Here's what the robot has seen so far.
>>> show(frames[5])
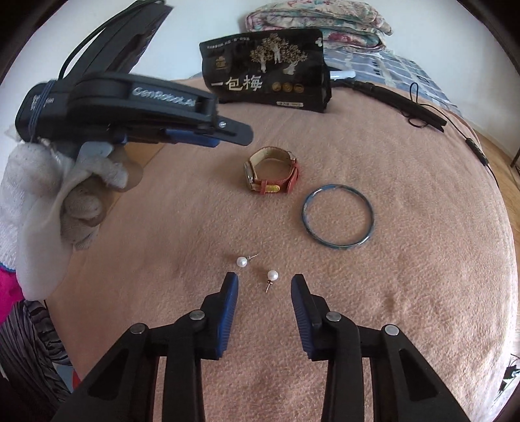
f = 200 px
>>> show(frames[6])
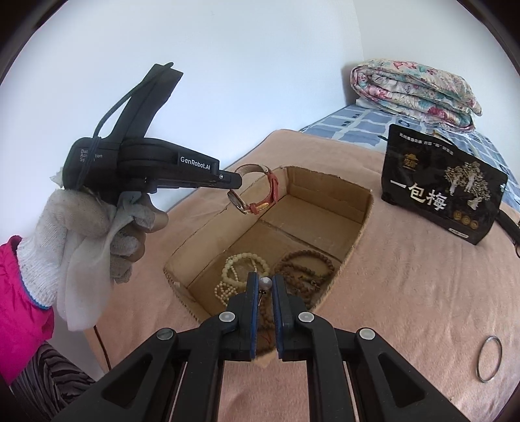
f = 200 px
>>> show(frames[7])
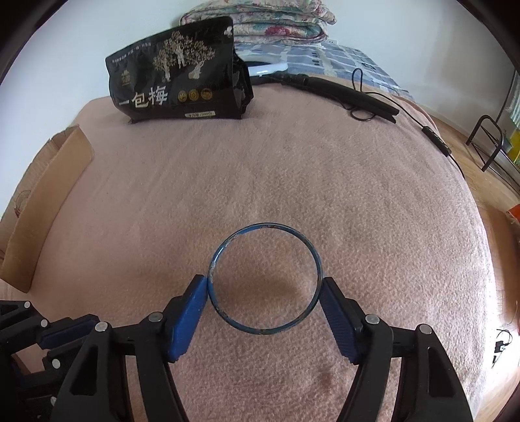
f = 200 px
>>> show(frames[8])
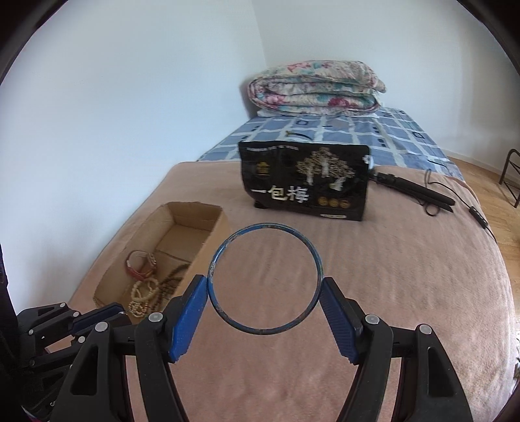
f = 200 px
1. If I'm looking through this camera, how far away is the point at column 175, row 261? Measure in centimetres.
Approximately 35.0 centimeters.
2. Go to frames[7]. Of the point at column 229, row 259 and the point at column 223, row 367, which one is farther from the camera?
The point at column 229, row 259.
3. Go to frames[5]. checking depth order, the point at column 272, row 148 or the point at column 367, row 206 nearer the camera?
The point at column 367, row 206.
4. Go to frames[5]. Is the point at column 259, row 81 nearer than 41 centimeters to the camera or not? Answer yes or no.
Yes.
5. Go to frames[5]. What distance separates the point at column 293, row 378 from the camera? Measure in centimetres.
Approximately 11.5 centimeters.
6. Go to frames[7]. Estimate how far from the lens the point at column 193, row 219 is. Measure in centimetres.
Approximately 16.0 centimeters.
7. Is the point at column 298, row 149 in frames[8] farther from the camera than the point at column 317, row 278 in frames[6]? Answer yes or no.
Yes.
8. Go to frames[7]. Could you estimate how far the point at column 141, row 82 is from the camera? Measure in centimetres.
Approximately 20.3 centimeters.
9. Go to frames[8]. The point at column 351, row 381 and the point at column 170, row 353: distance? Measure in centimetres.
Approximately 22.1 centimeters.
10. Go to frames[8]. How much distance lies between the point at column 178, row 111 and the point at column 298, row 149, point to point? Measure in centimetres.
Approximately 56.2 centimeters.
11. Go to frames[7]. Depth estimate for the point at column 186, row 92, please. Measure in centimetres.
Approximately 21.1 centimeters.
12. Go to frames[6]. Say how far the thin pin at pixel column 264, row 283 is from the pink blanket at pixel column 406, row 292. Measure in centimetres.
Approximately 20.2 centimeters.
